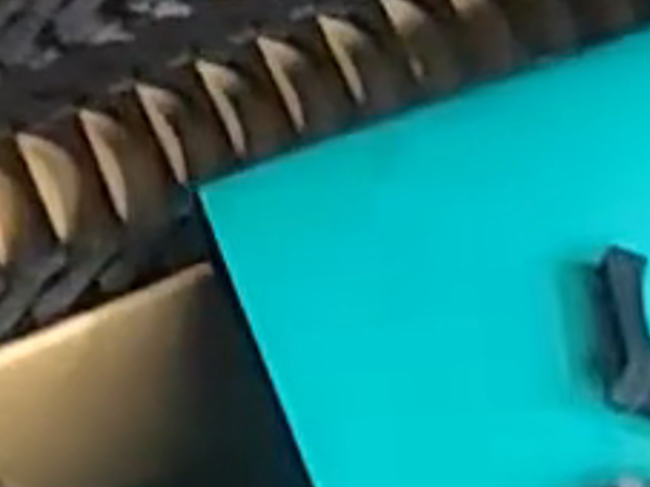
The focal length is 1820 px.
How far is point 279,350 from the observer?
53.5cm

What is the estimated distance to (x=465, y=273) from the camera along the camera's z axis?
1.749ft

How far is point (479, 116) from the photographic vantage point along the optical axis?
546 mm

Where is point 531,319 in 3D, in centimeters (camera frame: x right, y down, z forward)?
(6.0, 2.2, 52.9)

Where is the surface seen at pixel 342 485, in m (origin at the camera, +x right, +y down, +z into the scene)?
(0.005, 0.070, 0.524)

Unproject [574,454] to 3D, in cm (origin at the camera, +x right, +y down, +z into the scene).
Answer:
(7.1, 6.0, 51.8)

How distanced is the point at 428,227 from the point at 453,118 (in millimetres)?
35

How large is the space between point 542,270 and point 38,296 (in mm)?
185

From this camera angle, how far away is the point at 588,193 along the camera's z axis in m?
0.53

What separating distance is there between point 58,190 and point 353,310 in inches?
6.04

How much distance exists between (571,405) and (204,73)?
20.7cm

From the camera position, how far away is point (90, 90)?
2.099ft

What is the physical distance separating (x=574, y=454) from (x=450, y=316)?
0.05m

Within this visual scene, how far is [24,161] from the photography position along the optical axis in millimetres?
643

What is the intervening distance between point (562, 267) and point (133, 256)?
0.527 ft

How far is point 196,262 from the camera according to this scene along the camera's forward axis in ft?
1.97

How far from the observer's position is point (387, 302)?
0.53m

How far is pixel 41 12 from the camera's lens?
649 millimetres
